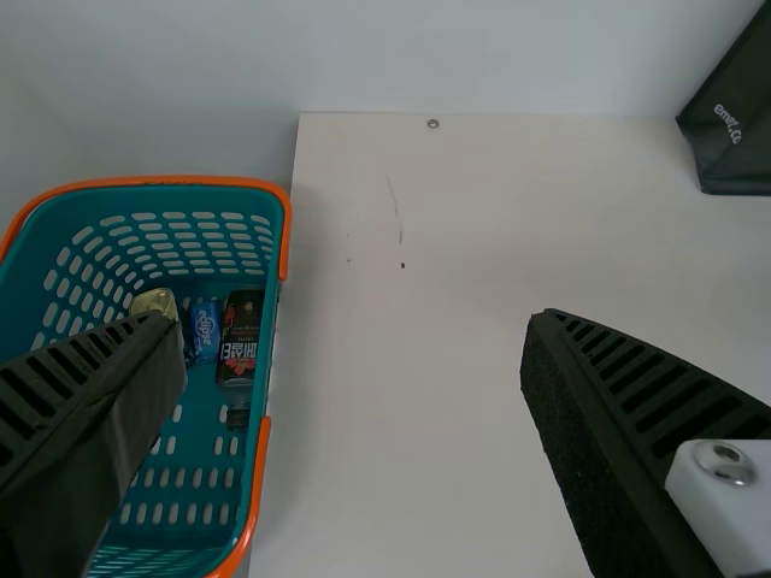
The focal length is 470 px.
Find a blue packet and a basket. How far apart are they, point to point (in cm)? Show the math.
Blue packet: pixel (205, 313), depth ≈ 59.8 cm
Basket: pixel (94, 246), depth ≈ 53.2 cm
Gap across the image ≈ 13.1 cm
Depth gap = 59.8 − 53.2 = 6.6 cm
Total distance = √(gap across the image² + depth gap²) = √(13.1² + 6.6²) = 14.7 cm
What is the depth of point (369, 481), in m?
0.406
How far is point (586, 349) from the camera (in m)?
0.098
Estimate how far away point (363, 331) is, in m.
0.467
